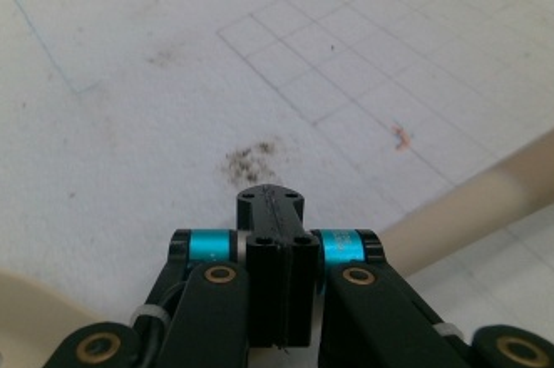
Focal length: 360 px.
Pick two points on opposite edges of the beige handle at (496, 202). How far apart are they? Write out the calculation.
Actual size ≈ 1.9 cm
Edges: (480, 174), (509, 223)
Size in the image = √((509 − 480)² + (223 − 174)²) = 57 px
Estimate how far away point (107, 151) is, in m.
0.14
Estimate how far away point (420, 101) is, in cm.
14.0
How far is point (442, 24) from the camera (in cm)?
15.9
